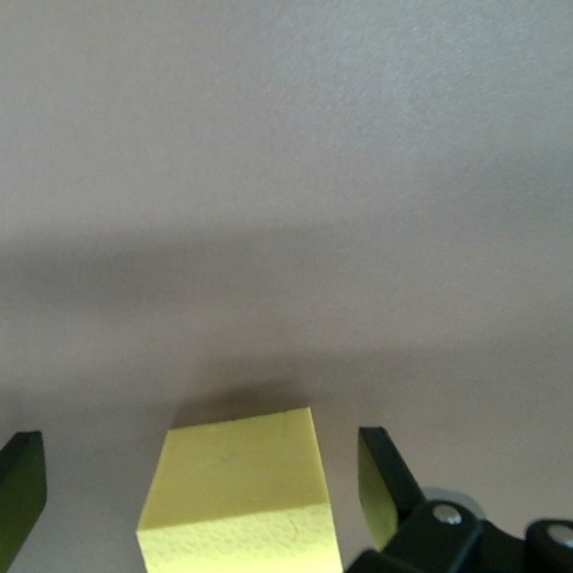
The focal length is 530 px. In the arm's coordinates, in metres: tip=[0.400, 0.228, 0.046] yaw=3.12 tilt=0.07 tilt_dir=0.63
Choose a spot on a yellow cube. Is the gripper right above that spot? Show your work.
Yellow cube: pixel (237, 491)
Spot straight below the gripper: (216, 371)
Error right in the picture ≈ 0.010 m
Error up in the picture ≈ -0.024 m
Picture right, in the arm's axes = (cos(yaw), sin(yaw)) = (cos(3.12), sin(3.12)) = (-1.000, 0.022)
Picture up, in the arm's axes = (-sin(yaw), cos(yaw)) = (-0.022, -1.000)
Move = error right × picture right + error up × picture up = 0.010 × (-1.000, 0.022) + (-0.024) × (-0.022, -1.000) = (-0.009, 0.024) m
Target = tip + move = (0.400, 0.228) + (-0.009, 0.024) = (0.391, 0.252) m
Length of the move = √((-0.009)² + 0.024²) = 0.026 m
Lined up (within 0.02 m)? 0.026 ≥ 0.02, so no
